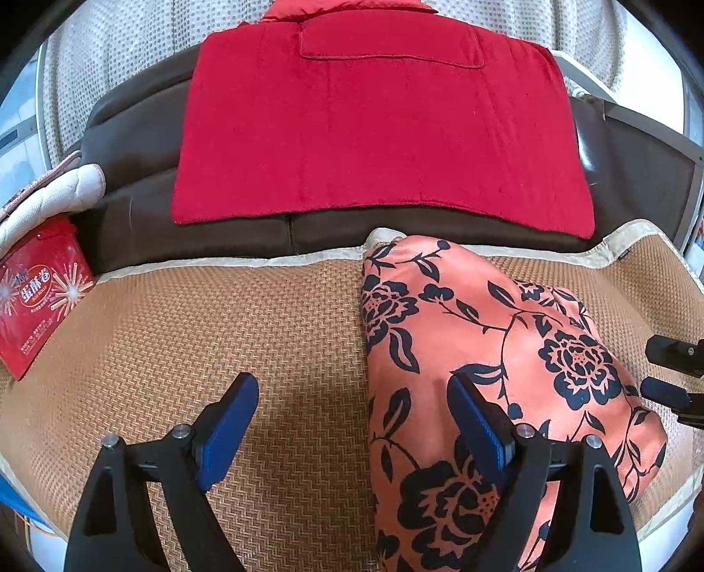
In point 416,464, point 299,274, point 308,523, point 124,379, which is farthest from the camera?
point 299,274

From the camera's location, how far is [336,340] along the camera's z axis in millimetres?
256

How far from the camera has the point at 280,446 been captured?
180mm

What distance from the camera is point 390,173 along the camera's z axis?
39.3 cm

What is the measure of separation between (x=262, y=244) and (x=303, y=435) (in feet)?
1.091

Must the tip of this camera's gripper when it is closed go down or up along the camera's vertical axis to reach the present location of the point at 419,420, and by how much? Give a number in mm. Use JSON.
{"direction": "down", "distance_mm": 25}

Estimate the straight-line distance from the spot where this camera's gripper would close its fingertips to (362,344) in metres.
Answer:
0.122

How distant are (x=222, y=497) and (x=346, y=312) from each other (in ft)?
0.702

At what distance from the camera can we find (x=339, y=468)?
16.6 cm

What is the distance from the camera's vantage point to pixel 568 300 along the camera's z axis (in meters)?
0.195

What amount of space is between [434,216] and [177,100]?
58.3 centimetres

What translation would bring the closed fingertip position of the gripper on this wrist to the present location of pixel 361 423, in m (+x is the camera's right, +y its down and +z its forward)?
(0.009, 0.061, 0.063)

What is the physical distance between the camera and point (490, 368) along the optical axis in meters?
0.136

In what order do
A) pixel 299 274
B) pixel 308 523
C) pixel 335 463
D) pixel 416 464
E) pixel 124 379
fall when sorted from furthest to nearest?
pixel 299 274, pixel 124 379, pixel 335 463, pixel 308 523, pixel 416 464

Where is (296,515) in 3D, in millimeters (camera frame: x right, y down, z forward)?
(-37, 148, 139)

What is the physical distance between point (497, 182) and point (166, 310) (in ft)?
1.807

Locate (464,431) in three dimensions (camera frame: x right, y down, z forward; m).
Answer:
(0.043, 0.050, 0.087)

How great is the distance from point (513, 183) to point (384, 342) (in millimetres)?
424

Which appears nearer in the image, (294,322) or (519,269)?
(294,322)

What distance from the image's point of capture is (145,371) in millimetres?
221

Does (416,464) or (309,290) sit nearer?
(416,464)

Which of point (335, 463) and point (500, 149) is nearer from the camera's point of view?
point (335, 463)

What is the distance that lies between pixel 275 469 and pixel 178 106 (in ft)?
2.116

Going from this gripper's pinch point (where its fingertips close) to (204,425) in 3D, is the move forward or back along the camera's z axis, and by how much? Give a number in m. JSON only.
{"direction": "back", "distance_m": 0.059}

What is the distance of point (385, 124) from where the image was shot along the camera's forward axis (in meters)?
0.377

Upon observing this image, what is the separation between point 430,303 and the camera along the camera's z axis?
0.178 metres

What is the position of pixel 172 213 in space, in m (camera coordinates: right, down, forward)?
(-0.322, -0.158, 0.393)
